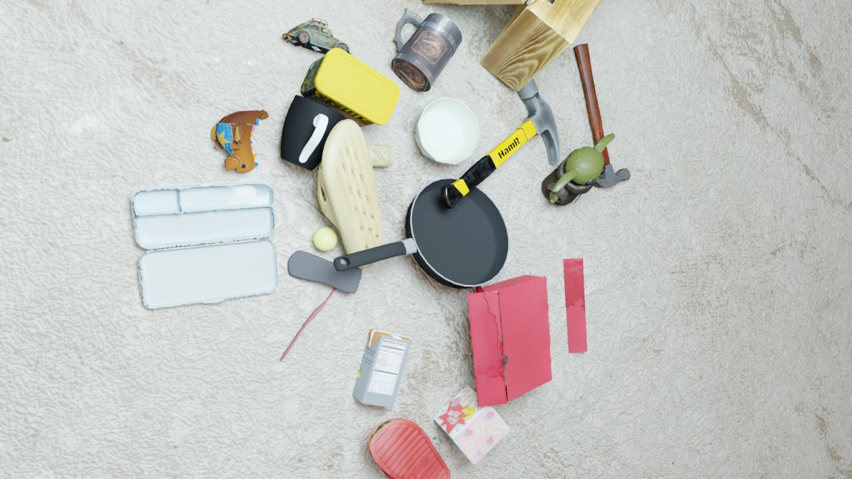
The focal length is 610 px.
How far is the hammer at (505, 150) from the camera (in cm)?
113.5
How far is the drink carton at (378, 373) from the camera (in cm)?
107.7
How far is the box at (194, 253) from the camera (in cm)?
93.4
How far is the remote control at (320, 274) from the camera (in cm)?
102.1
